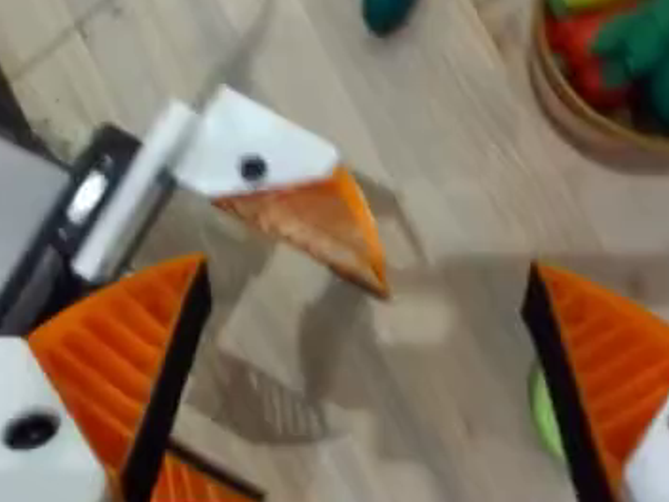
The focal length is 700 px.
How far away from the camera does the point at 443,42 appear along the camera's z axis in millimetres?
422

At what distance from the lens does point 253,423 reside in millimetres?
449

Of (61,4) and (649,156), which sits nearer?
(649,156)

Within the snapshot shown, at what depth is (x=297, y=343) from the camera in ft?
1.45

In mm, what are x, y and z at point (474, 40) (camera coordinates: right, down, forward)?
(85, -128, 419)

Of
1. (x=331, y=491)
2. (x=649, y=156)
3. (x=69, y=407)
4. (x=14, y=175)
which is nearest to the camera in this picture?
(x=69, y=407)

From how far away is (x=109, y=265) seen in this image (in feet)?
0.84

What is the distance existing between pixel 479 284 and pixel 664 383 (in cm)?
29.3

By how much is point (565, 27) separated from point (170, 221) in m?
0.27

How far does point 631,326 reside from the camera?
0.15 metres

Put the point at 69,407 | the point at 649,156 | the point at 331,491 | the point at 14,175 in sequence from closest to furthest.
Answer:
the point at 69,407, the point at 14,175, the point at 649,156, the point at 331,491

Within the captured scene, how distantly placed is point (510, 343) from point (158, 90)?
0.27m

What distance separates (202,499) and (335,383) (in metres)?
0.18

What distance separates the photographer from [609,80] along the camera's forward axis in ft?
1.12

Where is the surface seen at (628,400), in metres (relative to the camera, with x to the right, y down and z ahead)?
(0.055, 0.028, 0.127)

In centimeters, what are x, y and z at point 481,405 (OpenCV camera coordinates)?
(9.0, 9.5, 42.4)

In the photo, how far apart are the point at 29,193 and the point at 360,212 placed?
0.12 meters

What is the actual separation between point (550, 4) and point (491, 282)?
16.1 centimetres

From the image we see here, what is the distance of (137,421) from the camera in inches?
5.00

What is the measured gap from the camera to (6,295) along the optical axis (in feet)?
0.81

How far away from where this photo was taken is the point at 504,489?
1.387 feet

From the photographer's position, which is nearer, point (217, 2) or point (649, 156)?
point (649, 156)

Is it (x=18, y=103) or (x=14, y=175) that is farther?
(x=18, y=103)
